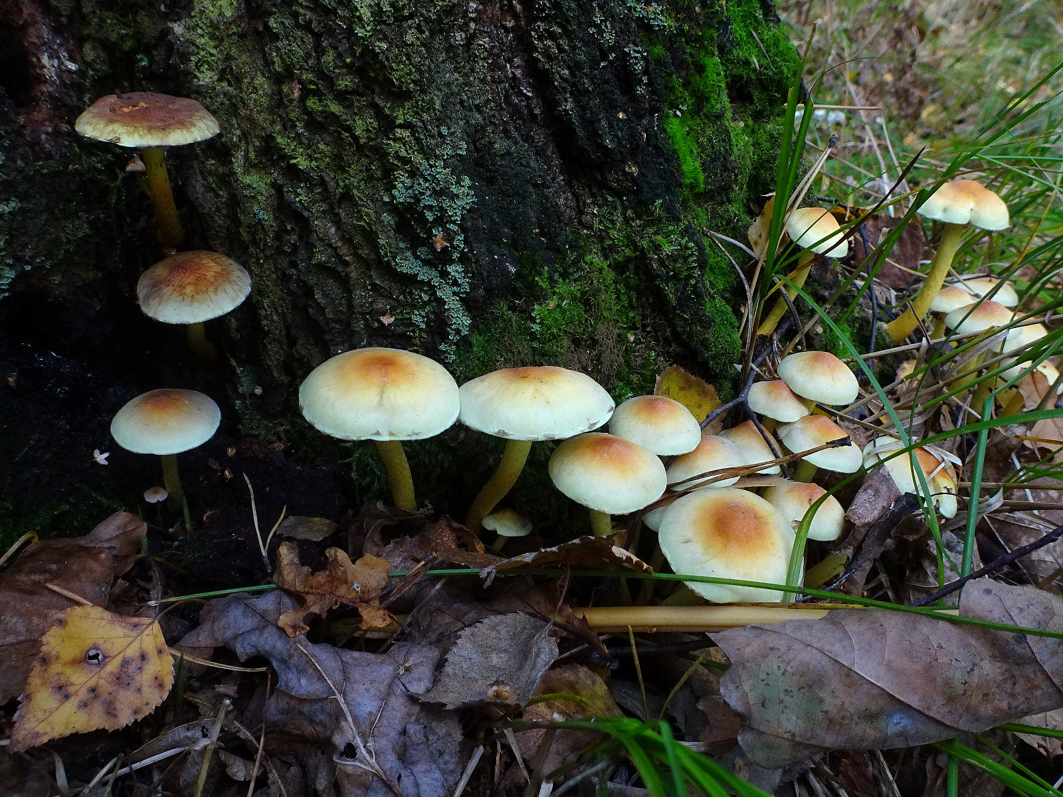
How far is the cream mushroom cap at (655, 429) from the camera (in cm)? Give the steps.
Opposite edges: (617, 407), (698, 444)
True span ≈ 3.4 cm
Apparent span = √((698 - 617)² + (444 - 407)²) = 89 px
Focal length ≈ 740 px
Depth = focal length · true span / apparent span = 740 · 3.4 / 89 = 28.3 cm
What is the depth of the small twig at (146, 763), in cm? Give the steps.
Opposite edges: (106, 780), (187, 746)
True span ≈ 2.5 cm
Apparent span = √((187 - 106)² + (780 - 746)²) = 88 px
Depth = focal length · true span / apparent span = 740 · 2.5 / 88 = 21.0 cm
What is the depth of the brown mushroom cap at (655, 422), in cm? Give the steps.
Opposite edges: (617, 406), (698, 444)
True span ≈ 3.4 cm
Apparent span = √((698 - 617)² + (444 - 406)²) = 89 px
Depth = focal length · true span / apparent span = 740 · 3.4 / 89 = 28.3 cm
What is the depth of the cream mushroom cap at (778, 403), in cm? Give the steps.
Opposite edges: (749, 389), (809, 412)
True span ≈ 2.9 cm
Apparent span = √((809 - 749)² + (412 - 389)²) = 64 px
Depth = focal length · true span / apparent span = 740 · 2.9 / 64 = 33.5 cm
